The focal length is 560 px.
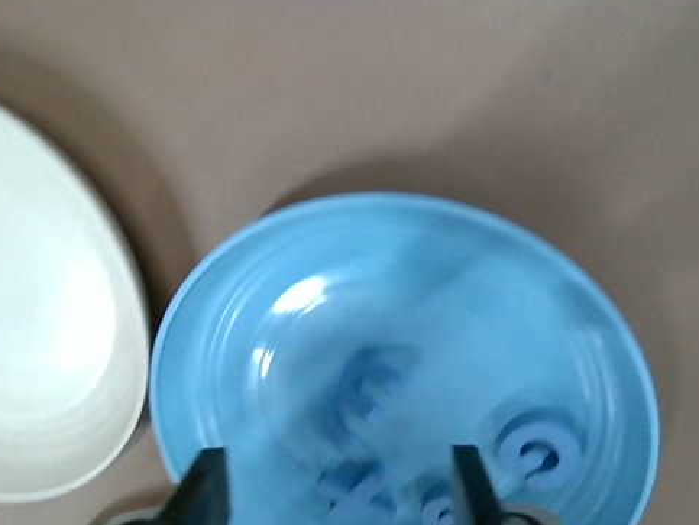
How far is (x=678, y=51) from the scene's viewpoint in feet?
0.57

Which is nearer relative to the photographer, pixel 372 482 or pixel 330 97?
pixel 330 97

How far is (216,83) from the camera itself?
0.701 feet

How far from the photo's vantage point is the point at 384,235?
204 mm

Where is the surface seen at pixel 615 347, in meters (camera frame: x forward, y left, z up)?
(0.192, -0.094, -0.030)

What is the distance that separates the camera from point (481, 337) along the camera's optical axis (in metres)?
0.21

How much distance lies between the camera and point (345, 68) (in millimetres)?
201

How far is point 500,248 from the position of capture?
195 mm

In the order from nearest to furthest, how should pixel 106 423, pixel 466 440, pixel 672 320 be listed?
pixel 672 320 < pixel 466 440 < pixel 106 423

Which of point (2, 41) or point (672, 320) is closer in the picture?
point (672, 320)

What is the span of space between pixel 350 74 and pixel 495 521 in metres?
0.15

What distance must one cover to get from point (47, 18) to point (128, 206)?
77mm

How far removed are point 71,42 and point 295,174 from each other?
102 millimetres

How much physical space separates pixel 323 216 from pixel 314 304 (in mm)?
39

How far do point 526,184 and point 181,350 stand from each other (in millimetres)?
148

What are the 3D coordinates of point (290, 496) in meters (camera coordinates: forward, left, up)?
(0.248, 0.026, -0.104)

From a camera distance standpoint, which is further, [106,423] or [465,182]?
[106,423]

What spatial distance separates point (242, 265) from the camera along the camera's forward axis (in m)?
0.21

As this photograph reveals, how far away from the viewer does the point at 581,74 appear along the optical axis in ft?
0.60

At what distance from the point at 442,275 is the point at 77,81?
16.3 cm

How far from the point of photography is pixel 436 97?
0.20m

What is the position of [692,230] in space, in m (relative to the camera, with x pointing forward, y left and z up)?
(0.192, -0.122, 0.011)

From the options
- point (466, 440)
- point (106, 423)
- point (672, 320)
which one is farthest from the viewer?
point (106, 423)
